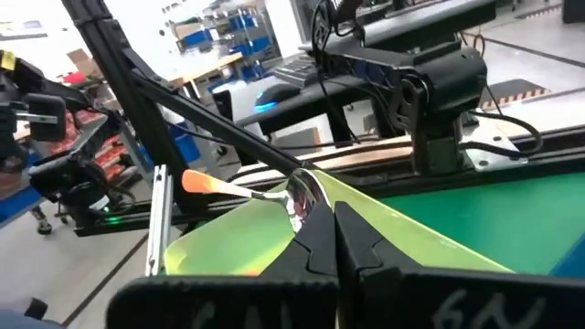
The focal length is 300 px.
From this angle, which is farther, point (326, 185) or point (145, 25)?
point (145, 25)

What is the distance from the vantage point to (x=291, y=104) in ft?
2.28

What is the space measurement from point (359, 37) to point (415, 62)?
203 mm

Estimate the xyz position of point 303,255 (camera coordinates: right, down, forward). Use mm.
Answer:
(2, 20, 67)

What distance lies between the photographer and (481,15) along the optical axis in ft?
2.38

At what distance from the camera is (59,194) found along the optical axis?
0.51 metres

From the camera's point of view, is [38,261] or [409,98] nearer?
[409,98]

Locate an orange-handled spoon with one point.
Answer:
[239, 190]

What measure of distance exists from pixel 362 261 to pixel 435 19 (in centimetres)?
81.2

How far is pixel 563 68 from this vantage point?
254.8 centimetres

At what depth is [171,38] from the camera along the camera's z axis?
3.45 m

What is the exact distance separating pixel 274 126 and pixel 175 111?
1.104ft

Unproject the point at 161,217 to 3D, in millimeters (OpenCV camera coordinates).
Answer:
(-185, 69, 405)

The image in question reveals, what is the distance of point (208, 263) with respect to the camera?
0.31 m

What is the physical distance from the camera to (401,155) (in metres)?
0.41

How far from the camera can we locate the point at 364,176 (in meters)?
0.42

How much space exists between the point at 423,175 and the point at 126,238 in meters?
2.36

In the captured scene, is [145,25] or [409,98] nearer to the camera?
[409,98]
